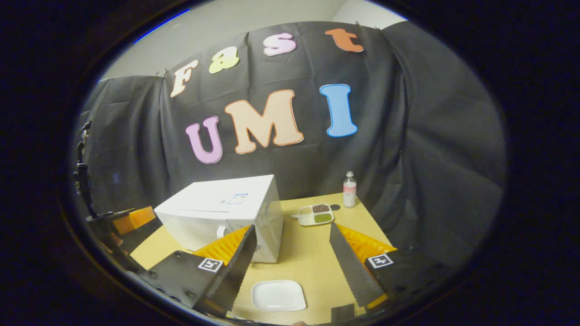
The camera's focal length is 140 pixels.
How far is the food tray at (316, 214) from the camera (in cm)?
63.2
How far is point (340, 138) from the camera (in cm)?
70.1
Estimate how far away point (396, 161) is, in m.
0.70
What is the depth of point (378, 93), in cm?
58.4
